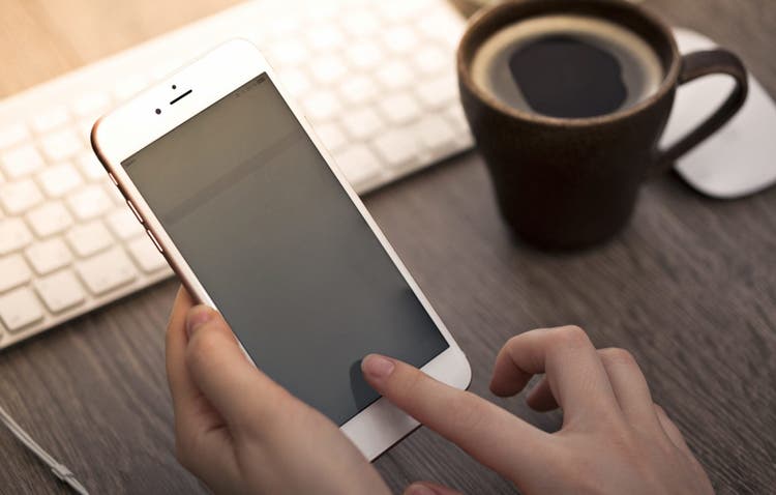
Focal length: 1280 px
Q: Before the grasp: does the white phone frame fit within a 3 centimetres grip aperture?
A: Nope
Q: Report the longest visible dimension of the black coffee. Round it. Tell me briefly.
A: Somewhere around 7 centimetres.
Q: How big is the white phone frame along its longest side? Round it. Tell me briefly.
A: About 14 centimetres.
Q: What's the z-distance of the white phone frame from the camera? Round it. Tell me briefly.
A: 43 centimetres from the camera.
